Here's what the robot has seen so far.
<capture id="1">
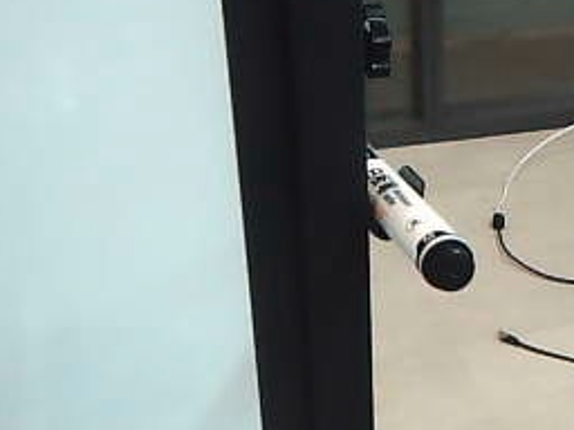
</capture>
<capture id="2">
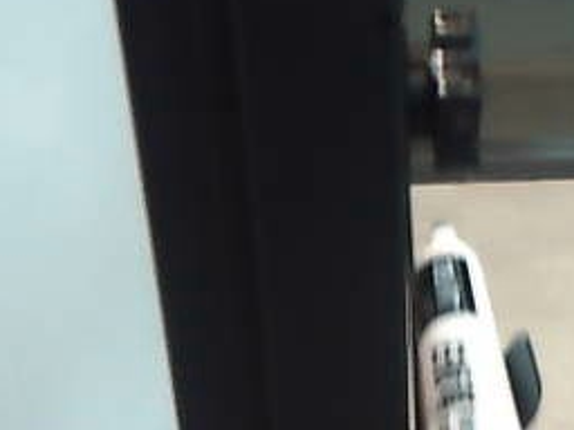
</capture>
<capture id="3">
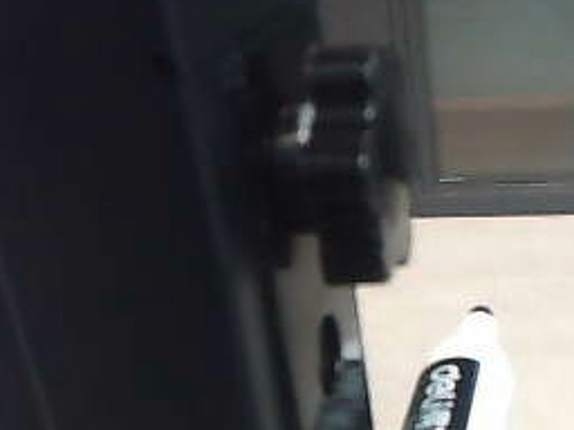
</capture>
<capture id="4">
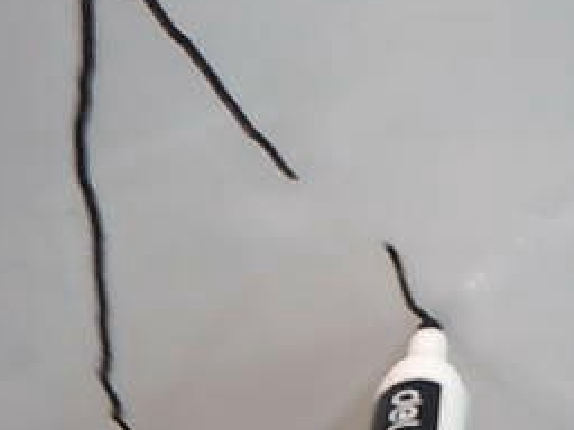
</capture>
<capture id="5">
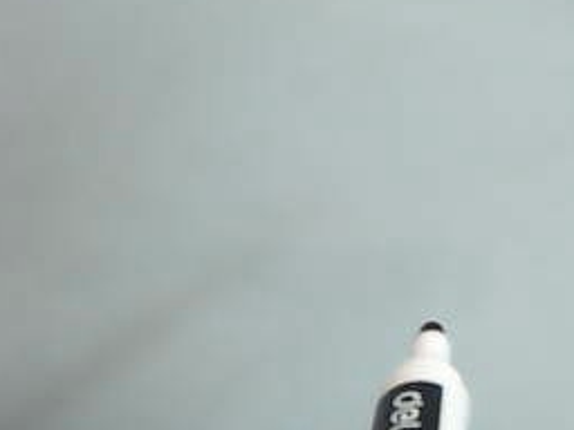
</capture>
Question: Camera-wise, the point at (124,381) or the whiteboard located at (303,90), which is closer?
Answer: The whiteboard located at (303,90).

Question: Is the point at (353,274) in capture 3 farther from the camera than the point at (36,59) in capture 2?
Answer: No.

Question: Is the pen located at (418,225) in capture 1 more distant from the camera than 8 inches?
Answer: Yes.

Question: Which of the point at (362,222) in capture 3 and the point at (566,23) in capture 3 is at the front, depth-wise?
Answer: The point at (362,222) in capture 3.

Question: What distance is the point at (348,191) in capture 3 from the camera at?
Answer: 3.5 inches.

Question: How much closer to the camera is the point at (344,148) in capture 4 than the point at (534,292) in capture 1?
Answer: 69.3 inches.

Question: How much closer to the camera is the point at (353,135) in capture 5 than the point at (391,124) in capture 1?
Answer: 89.5 inches.

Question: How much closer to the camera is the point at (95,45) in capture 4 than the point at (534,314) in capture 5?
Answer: 5.3 inches.

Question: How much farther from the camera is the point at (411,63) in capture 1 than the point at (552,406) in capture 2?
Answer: 39.1 inches.

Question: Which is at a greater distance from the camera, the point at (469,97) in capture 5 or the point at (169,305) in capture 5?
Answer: The point at (169,305) in capture 5.

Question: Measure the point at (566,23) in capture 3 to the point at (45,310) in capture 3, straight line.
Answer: 81.6 inches.

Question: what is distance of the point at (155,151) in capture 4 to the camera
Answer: 7.8 inches.

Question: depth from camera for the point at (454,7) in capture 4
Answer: 6.1 inches.

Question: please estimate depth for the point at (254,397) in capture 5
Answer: 14.5 inches.

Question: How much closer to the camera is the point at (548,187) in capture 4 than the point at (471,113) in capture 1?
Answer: 96.4 inches.

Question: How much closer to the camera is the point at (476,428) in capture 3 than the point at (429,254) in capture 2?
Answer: 2.7 inches.

